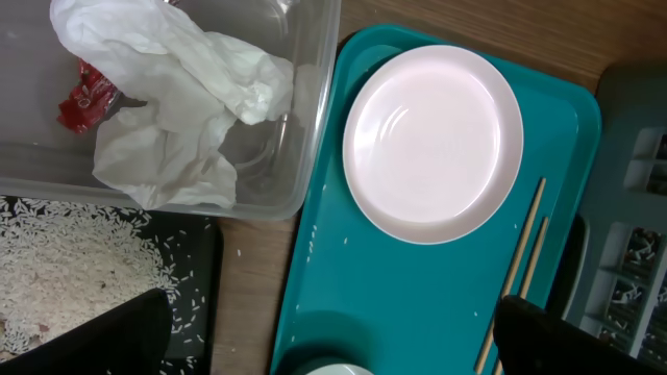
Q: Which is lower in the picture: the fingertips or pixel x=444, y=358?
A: pixel x=444, y=358
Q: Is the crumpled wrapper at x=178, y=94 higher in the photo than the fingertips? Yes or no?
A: yes
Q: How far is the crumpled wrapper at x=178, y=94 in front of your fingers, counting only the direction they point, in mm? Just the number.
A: 167
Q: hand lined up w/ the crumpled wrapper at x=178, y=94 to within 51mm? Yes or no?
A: no
